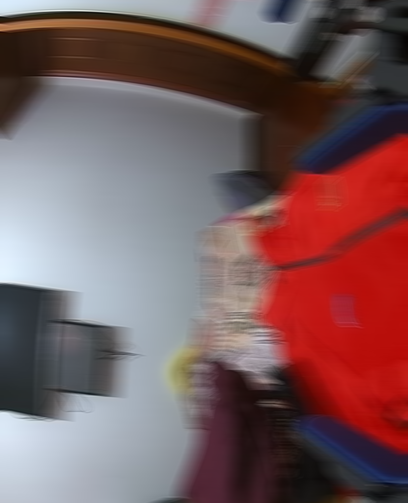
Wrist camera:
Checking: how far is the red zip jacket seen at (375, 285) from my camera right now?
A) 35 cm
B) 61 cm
A
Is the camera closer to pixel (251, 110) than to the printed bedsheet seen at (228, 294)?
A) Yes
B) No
B
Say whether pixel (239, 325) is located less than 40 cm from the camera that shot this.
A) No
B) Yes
A
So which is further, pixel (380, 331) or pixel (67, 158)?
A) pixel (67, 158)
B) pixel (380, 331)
A
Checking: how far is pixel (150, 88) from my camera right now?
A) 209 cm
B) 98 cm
A
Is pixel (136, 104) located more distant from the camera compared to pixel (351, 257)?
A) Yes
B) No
A
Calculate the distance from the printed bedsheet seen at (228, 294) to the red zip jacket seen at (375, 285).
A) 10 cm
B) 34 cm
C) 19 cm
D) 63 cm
D
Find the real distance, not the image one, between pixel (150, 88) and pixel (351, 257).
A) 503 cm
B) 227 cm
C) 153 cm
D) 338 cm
B
